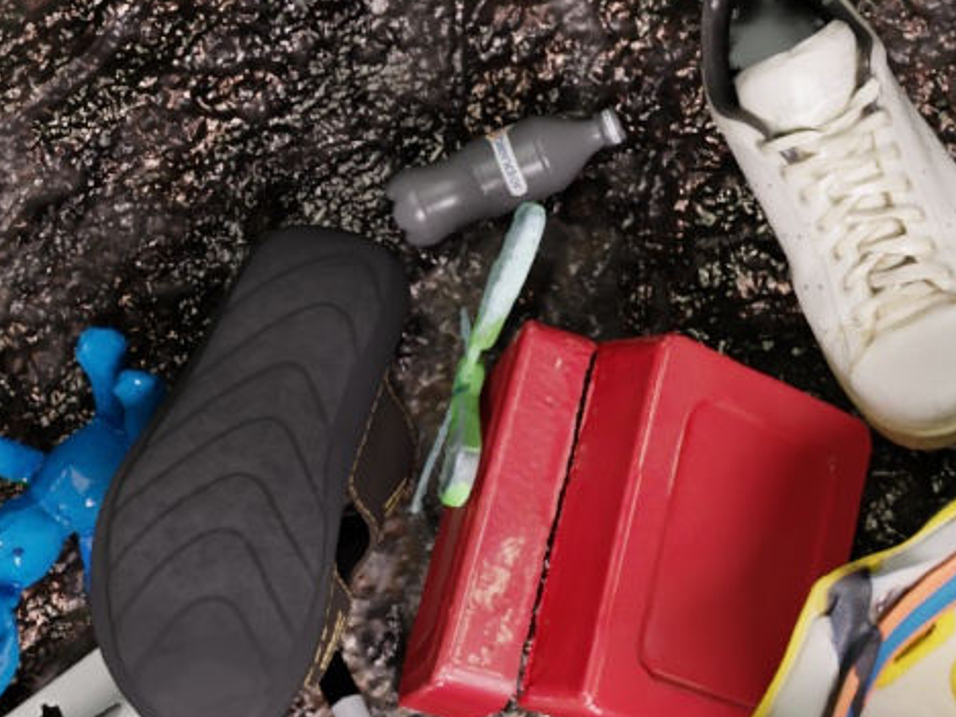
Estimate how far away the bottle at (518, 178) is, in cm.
85.0
